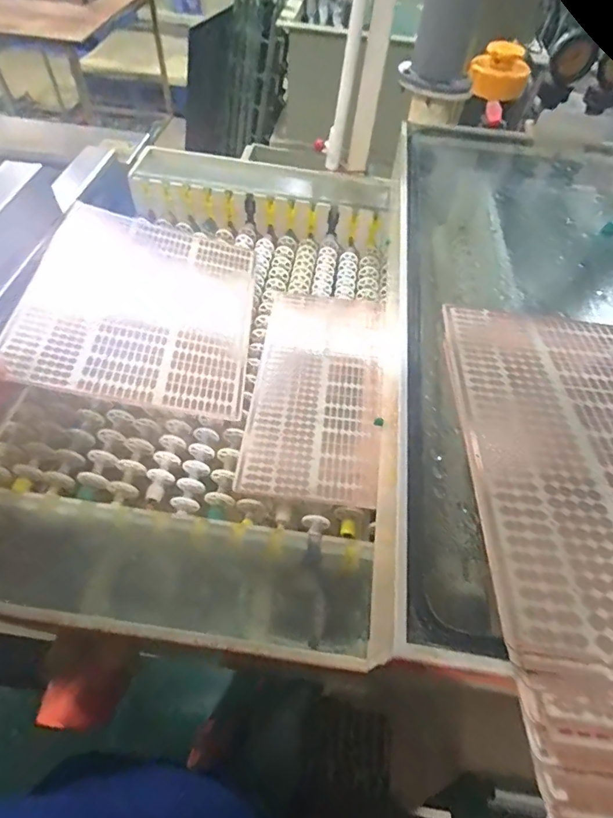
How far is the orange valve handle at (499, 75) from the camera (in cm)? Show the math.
Endpoints: (467, 71), (530, 71)
Real span ≈ 14.0 cm
Span in the image = 530 - 467 = 63 px
Focal length ≈ 440 px
Depth = focal length * real span / span in the image = 440 * 14.0 / 63 = 97.8 cm
